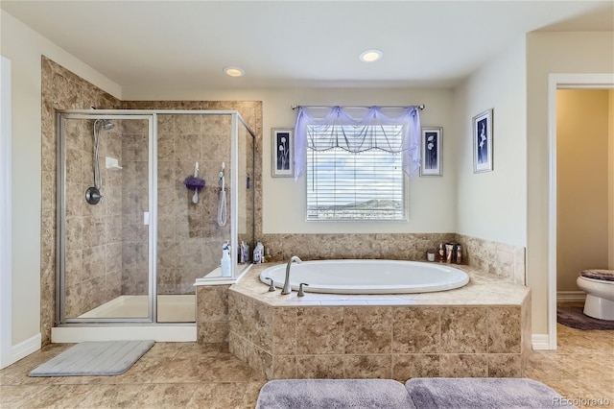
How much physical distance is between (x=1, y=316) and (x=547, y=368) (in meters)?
3.60

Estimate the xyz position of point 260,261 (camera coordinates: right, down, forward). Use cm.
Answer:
(-47, 58, 306)

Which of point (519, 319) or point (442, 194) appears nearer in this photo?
point (519, 319)

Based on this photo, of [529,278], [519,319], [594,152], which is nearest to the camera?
[519,319]

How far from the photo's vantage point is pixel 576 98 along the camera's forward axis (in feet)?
10.8

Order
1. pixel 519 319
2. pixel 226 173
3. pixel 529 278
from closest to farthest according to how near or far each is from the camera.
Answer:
pixel 519 319, pixel 529 278, pixel 226 173

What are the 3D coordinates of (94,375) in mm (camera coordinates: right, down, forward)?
(-1358, 1095, 1936)

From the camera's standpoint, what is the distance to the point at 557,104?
3324mm

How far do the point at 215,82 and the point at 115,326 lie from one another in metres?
2.39

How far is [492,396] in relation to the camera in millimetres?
1617

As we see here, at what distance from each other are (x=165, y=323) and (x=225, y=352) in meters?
0.62

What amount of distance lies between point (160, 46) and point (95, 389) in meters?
2.41

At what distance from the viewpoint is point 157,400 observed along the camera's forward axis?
5.54ft

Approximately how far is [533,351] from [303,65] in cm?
290

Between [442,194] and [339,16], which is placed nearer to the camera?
[339,16]

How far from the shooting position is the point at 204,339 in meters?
2.40

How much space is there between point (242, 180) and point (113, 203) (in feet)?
3.95

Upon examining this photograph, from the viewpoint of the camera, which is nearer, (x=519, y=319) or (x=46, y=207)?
(x=519, y=319)

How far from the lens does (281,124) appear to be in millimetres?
3221

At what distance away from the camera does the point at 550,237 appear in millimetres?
2199

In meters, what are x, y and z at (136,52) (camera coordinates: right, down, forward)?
(-1.39, -1.24, 2.47)

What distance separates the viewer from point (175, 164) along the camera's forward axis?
2.89m

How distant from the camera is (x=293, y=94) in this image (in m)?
3.21
